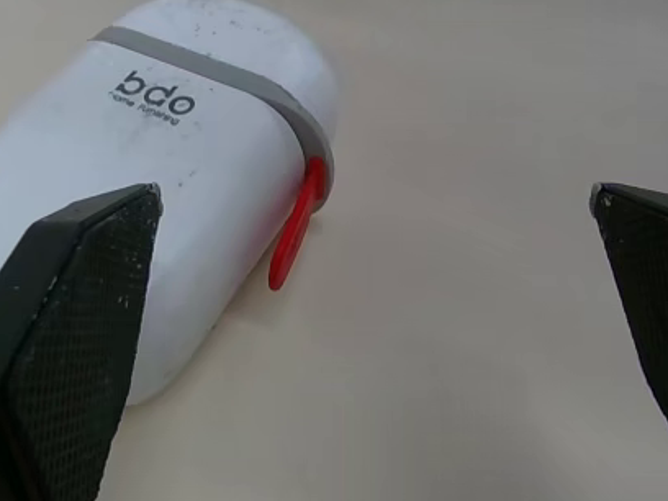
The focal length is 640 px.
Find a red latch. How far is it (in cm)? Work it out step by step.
Location: (313, 187)
Edges: (274, 289), (323, 161)
Apparent span = sqrt((323 - 274)**2 + (289 - 161)**2) = 137 px
Actual span ~ 3.2 cm
Depth = focal length * actual span / apparent span = 640 * 3.2 / 137 = 14.9 cm
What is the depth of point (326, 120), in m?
0.156
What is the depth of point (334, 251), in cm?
16.3
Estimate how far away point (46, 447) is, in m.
0.063
